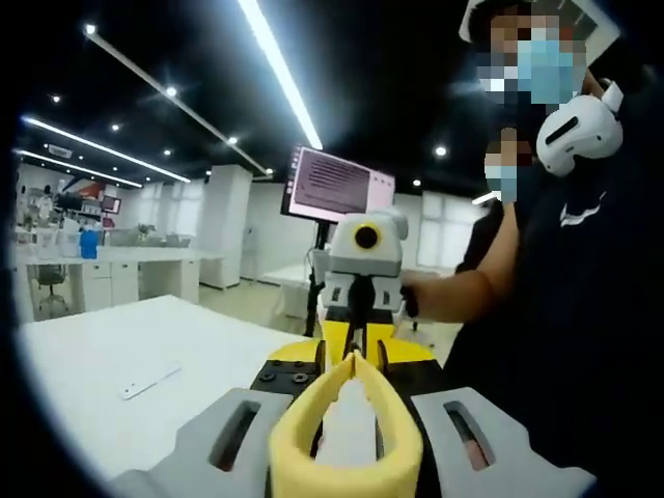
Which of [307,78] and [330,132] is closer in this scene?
[307,78]

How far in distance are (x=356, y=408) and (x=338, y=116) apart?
10.530ft

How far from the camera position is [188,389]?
1.193 ft

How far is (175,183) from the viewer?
173.94 inches

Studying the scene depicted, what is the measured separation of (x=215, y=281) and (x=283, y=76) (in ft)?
12.358

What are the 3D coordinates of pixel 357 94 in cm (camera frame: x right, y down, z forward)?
(10.5, -187.4, 225.9)

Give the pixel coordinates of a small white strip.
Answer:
(149,377)

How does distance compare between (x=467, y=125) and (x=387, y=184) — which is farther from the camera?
(x=467, y=125)

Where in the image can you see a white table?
(114, 352)

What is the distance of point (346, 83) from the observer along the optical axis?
2.055 metres

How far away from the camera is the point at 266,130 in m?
3.070

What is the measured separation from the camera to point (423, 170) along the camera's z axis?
13.277 feet

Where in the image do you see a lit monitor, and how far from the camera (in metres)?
[336, 187], 1.021 metres

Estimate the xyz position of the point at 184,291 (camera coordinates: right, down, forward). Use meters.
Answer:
(-2.304, 0.631, 2.382)

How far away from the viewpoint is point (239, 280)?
14.273ft

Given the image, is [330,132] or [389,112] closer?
[389,112]

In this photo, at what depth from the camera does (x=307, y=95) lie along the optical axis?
2283 millimetres

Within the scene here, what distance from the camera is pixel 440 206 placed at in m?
4.739

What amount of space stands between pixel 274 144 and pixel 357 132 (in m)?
1.554

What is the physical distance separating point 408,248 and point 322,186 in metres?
4.059
